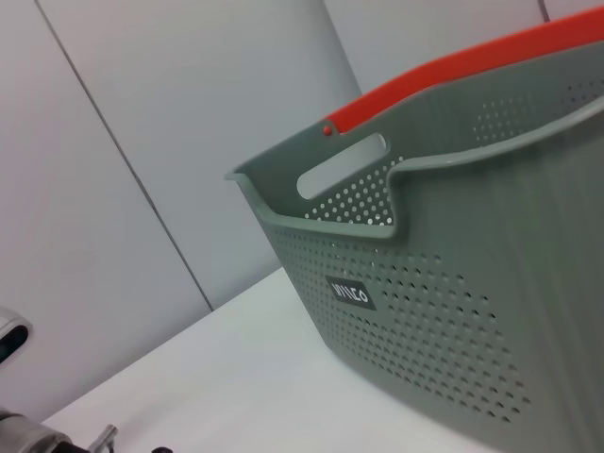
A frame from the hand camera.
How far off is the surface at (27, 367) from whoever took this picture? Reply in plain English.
The surface at (27, 367) sits 28.5 inches from the camera.
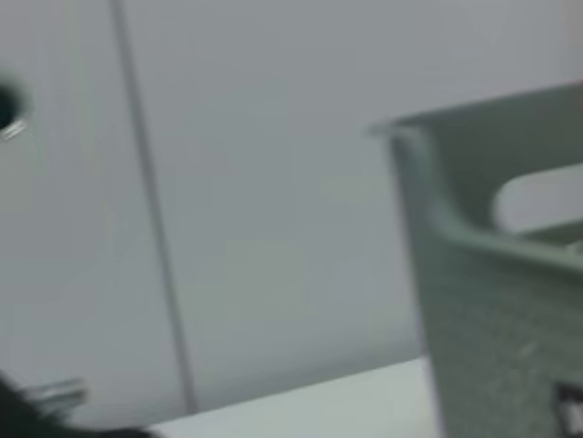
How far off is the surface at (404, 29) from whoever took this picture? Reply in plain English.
The surface at (404, 29) sits 32.9 inches from the camera.
